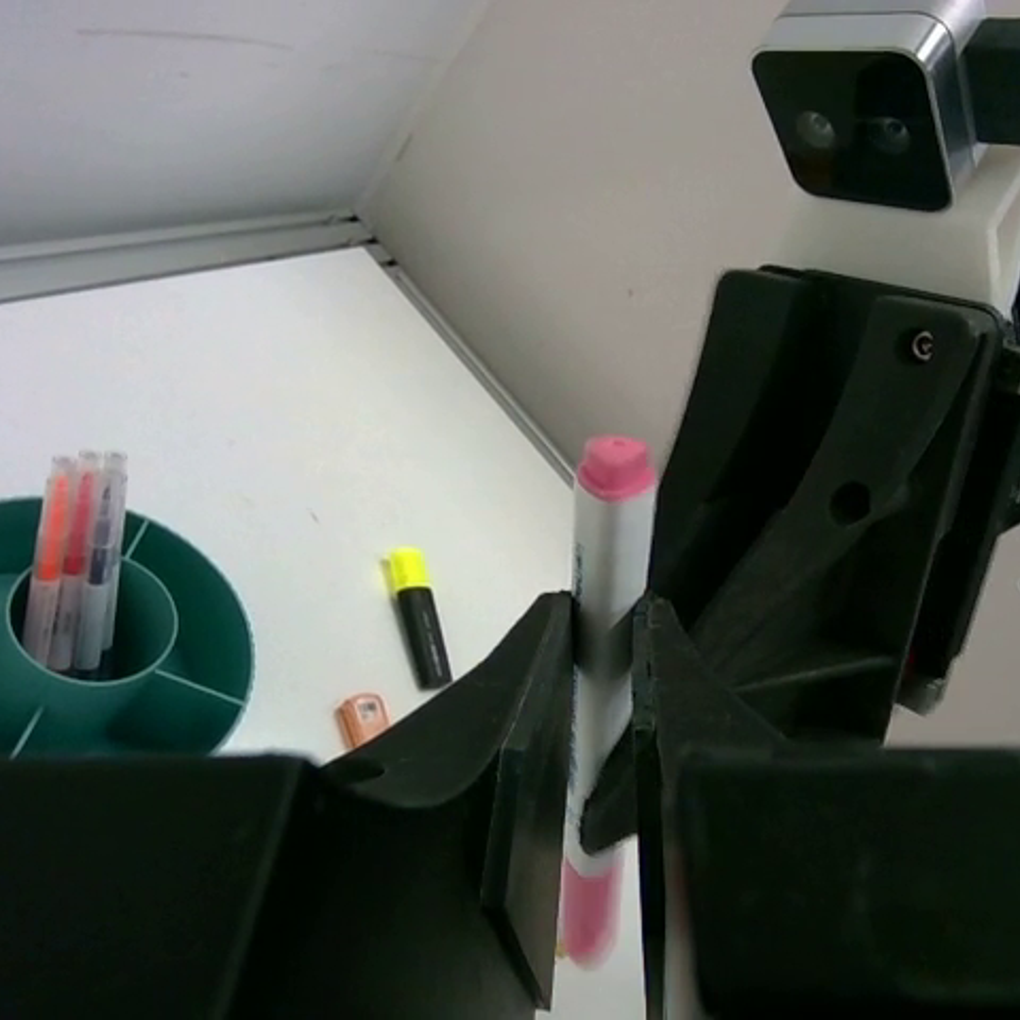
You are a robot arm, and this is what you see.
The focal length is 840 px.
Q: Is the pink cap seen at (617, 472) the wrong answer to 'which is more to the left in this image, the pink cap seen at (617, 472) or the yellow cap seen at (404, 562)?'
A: Yes
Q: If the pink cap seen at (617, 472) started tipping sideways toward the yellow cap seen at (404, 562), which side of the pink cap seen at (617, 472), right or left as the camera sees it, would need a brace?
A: Left
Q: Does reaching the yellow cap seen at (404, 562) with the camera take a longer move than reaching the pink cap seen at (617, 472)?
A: Yes
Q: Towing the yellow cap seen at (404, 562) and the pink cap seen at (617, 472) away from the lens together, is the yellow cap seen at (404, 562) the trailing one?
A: No
